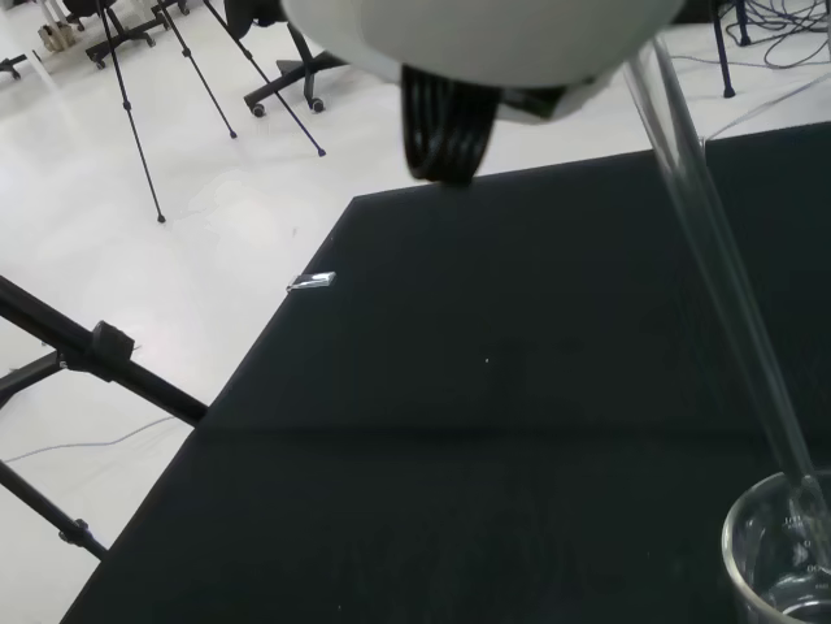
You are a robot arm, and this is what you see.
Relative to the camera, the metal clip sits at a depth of 73.5 cm.
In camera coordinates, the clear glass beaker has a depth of 32.4 cm.
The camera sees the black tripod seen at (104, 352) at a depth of 59.5 cm.
